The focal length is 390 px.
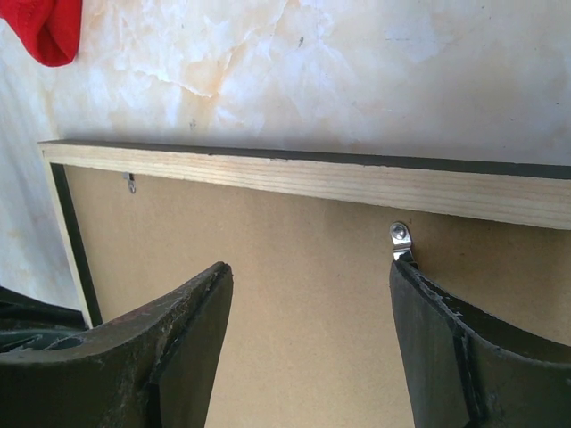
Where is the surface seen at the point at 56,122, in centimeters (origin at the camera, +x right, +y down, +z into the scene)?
(-18.8, -7.6, 33.6)

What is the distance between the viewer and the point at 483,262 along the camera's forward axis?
12.9cm

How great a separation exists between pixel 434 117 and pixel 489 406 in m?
0.099

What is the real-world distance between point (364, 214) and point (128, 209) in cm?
18.7

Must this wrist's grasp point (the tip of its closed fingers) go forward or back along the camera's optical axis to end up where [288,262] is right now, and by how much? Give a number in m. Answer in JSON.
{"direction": "forward", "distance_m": 0.044}

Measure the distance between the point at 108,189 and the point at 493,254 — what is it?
26.0cm

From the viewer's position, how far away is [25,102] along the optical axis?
0.365 meters

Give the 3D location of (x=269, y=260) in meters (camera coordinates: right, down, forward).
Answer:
(-0.007, 0.024, 0.201)

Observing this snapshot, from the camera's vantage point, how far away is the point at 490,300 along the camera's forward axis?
130 millimetres

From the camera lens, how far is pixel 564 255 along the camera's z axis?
111 mm

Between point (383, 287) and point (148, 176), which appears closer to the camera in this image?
point (383, 287)

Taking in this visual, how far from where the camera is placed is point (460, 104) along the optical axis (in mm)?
126

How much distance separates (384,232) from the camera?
152 millimetres

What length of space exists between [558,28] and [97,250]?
0.337 m

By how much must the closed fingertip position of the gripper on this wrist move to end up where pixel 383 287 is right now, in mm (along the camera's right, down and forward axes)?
(31, 10, 11)

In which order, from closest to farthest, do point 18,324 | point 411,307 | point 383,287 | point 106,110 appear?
point 411,307 → point 383,287 → point 106,110 → point 18,324

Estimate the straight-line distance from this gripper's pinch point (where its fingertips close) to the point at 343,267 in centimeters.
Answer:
2.7

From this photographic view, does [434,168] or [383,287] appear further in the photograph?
[383,287]

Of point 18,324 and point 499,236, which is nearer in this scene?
point 499,236

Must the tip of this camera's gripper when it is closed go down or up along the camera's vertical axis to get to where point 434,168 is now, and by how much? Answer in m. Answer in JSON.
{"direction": "up", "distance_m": 0.036}

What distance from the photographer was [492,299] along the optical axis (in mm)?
129

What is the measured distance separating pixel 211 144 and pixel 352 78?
9.5cm

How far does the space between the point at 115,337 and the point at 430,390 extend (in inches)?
3.02

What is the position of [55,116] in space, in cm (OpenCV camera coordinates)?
(-18.7, -8.0, 33.2)

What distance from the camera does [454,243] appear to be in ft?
0.439

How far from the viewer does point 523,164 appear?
11.7cm

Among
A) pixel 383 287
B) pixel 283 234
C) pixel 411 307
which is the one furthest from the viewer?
pixel 283 234
